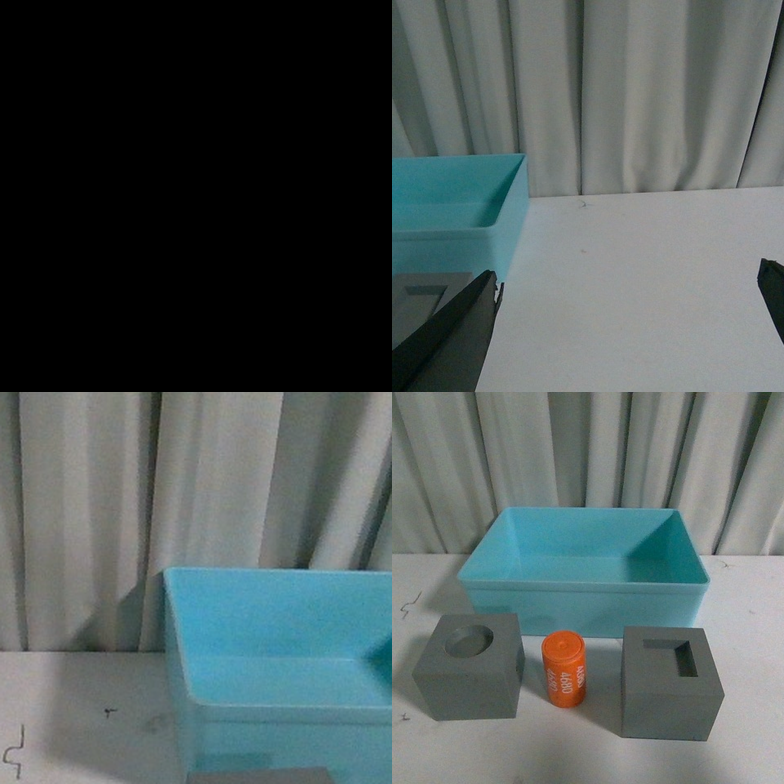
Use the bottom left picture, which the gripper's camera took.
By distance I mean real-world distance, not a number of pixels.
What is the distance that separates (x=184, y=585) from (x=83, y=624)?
0.11m

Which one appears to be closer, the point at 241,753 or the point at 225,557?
the point at 241,753

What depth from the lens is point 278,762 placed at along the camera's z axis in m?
0.42

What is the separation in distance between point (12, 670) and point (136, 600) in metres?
0.15

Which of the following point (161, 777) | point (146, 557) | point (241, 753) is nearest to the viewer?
point (241, 753)

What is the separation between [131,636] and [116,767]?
18.6 cm

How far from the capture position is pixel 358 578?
0.63 m

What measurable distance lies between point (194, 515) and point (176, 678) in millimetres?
162

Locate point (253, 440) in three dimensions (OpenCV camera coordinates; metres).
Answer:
(0.048, -0.128, 0.553)

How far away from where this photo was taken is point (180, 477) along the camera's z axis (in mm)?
550

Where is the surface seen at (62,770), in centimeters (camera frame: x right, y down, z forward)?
(-10.8, 14.8, 46.3)

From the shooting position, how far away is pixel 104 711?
0.54 metres

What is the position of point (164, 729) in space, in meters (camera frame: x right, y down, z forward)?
(-0.028, 0.127, 0.523)

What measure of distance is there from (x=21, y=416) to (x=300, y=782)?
1.226ft

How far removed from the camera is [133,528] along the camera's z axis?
571 mm

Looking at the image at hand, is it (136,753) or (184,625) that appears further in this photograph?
(184,625)

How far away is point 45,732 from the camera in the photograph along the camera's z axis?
19.72 inches

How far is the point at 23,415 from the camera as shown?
0.51 metres

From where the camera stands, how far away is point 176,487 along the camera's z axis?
554mm

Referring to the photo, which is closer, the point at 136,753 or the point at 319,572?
the point at 136,753

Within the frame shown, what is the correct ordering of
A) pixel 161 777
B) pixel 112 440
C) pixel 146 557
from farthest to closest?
1. pixel 146 557
2. pixel 112 440
3. pixel 161 777

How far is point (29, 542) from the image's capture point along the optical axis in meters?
0.56

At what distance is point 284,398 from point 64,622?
0.968ft
